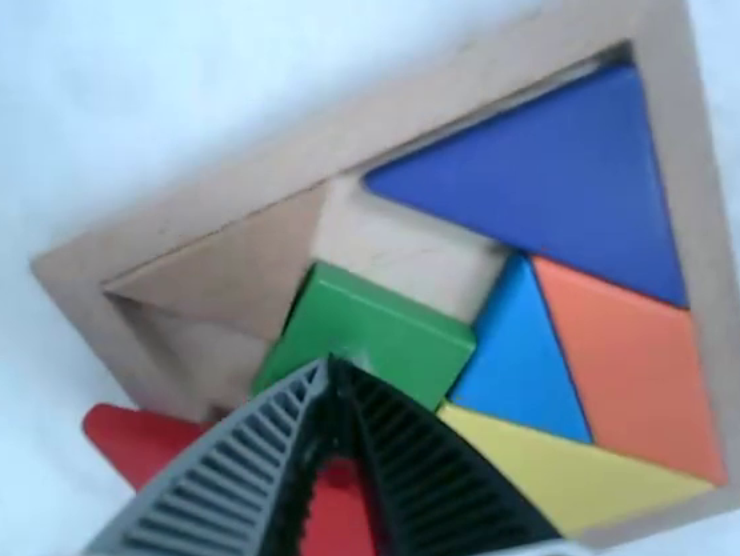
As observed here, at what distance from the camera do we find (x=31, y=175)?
4.47 inches

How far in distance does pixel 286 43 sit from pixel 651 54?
5.8 cm

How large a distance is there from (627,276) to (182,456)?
83 mm

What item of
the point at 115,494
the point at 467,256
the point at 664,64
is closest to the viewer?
the point at 664,64

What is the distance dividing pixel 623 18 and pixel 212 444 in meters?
0.092

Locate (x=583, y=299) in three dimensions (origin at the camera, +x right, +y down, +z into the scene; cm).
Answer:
(4.0, 0.4, 11.4)

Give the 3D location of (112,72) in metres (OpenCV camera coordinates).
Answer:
(-0.045, -0.036, 0.105)

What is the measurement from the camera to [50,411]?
13.9 cm

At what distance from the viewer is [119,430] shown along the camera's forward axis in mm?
128

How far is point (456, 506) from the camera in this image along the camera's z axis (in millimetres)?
88

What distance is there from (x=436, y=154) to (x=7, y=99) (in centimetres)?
7.7

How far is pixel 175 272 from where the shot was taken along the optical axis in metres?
0.117

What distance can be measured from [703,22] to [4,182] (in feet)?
0.417

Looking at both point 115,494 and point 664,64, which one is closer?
point 664,64

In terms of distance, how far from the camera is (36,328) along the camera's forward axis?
129 millimetres

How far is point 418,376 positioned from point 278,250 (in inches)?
1.55

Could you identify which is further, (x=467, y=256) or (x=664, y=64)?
(x=467, y=256)

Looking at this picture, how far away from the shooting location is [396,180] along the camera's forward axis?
0.343ft

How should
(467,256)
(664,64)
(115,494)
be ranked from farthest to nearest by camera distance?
(115,494) > (467,256) > (664,64)

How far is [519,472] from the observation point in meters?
0.137

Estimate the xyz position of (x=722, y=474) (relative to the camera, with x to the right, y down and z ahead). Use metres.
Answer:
(0.079, 0.044, 0.136)

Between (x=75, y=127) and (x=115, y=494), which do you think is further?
(x=115, y=494)

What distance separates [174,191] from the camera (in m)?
0.108
